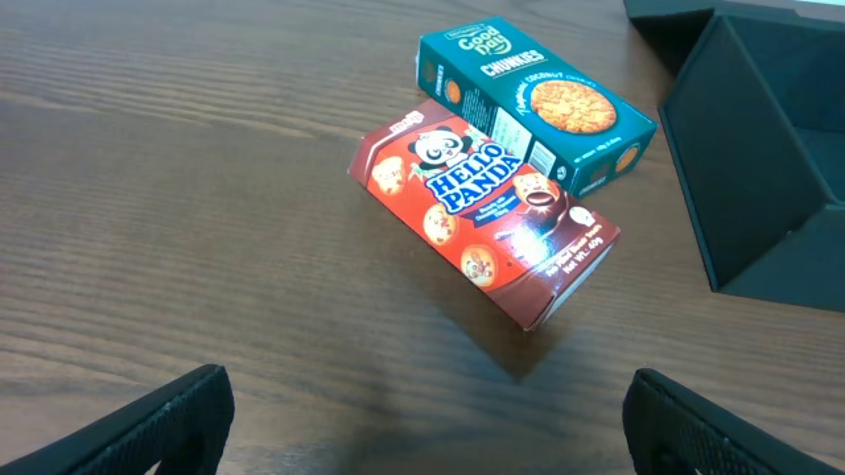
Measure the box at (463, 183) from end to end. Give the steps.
Actual span: about 13.7 cm
Edges: (395, 123), (578, 285)
Apparent span = sqrt((578 - 395)^2 + (285 - 123)^2) = 244 px
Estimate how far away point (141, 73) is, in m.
0.34
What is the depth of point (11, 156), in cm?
27.5
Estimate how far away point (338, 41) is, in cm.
38.4
